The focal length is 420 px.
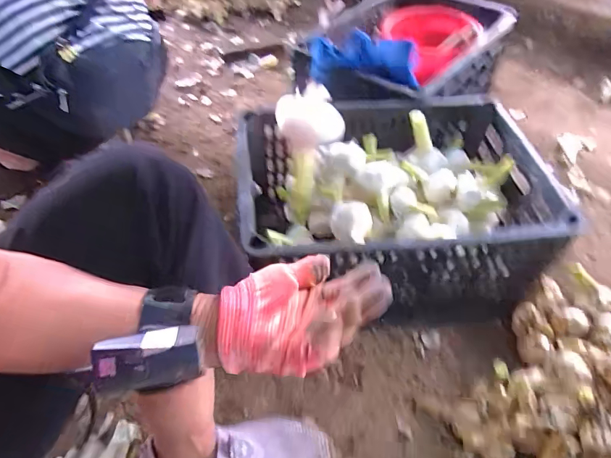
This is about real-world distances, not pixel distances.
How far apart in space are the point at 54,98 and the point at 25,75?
6.1 cm

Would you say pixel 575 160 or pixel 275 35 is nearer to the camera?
pixel 575 160

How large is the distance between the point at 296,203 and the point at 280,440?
391mm

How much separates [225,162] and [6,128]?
1.372 feet

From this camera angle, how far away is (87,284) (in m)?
0.31

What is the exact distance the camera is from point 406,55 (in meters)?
0.68

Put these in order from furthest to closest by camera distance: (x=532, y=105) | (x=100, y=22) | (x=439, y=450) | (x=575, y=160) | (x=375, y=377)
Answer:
(x=532, y=105) > (x=575, y=160) > (x=100, y=22) > (x=375, y=377) > (x=439, y=450)

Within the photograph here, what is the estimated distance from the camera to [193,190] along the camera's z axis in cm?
38.0

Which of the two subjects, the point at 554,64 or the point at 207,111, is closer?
the point at 207,111

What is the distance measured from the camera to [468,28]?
0.84 m

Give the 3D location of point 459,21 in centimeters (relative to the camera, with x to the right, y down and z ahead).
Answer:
(33.0, -44.6, 89.3)

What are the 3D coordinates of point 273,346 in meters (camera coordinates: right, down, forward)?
(-0.023, 0.084, 0.299)

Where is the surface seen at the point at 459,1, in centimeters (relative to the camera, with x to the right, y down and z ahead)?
(34.4, -51.1, 93.1)

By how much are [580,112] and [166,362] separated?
1134 mm

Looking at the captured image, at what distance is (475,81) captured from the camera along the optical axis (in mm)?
928

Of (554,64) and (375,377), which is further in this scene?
(554,64)

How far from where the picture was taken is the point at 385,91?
70.7 centimetres

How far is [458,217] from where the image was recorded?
0.62 meters

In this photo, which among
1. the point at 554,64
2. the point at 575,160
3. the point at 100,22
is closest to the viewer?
the point at 100,22

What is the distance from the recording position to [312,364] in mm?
299

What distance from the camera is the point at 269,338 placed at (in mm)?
301

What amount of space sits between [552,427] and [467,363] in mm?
169

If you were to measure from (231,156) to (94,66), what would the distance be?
0.33 m
